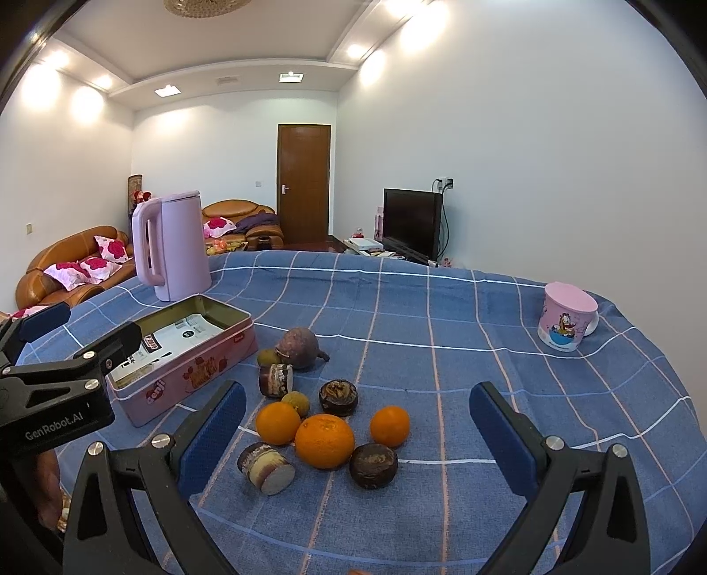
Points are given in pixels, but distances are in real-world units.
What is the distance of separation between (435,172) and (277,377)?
74.83 inches

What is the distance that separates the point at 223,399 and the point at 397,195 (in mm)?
2095

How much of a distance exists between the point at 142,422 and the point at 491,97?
6.029 feet

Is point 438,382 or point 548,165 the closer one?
point 438,382

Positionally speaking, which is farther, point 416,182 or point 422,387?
point 416,182

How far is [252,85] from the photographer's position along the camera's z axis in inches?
116.54

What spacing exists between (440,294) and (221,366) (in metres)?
0.36

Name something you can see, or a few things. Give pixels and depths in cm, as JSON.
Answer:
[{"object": "pink kettle", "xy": [170, 250], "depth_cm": 42.9}, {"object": "pink tin box", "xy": [194, 376], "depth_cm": 24.9}, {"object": "pink cartoon mug", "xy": [565, 323], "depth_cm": 32.2}, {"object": "round purple fruit", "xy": [298, 347], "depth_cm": 28.6}]

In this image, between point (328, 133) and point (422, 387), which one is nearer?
point (422, 387)

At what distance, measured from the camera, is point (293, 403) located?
22.8 centimetres

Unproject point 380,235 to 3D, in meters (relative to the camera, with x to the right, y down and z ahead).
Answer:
(0.224, -0.630, 2.434)

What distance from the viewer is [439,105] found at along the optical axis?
58.51 inches

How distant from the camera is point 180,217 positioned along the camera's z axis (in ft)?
1.38

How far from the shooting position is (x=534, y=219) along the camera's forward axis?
1042mm

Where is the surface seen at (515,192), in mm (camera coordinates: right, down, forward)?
(809, -568, 1119)

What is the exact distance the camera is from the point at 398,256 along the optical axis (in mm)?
2003

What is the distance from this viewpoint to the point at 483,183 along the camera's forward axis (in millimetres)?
1320

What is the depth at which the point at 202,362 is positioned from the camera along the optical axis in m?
0.26
